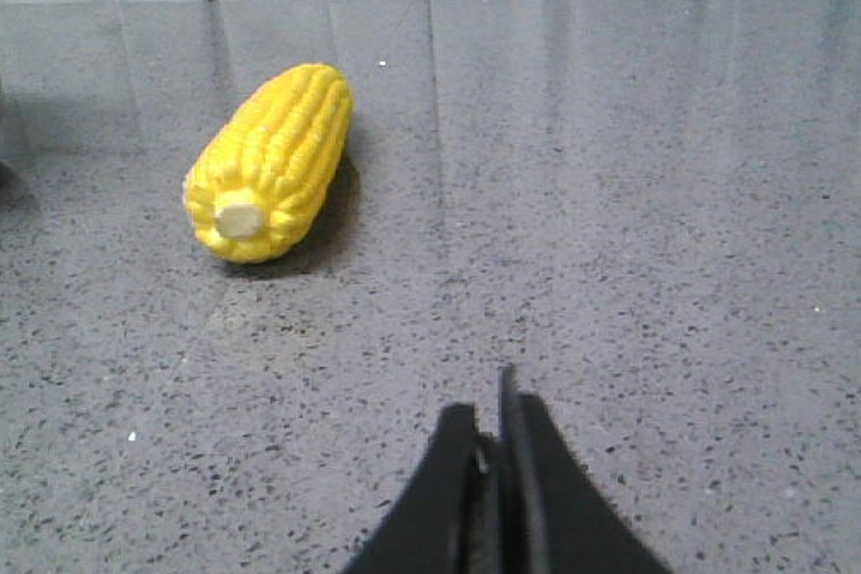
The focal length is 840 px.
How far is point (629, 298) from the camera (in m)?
0.295
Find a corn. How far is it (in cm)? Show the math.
Location: (257, 184)
Edges: (230, 123), (323, 202)
Size in pixels = √((323 - 230)² + (202 - 123)²) = 122 px
Real size ≈ 4.8 cm
Depth = focal length × real size / size in pixels = 840 × 4.8 / 122 = 33.0 cm
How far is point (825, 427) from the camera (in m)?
0.234
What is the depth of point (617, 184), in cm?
38.3
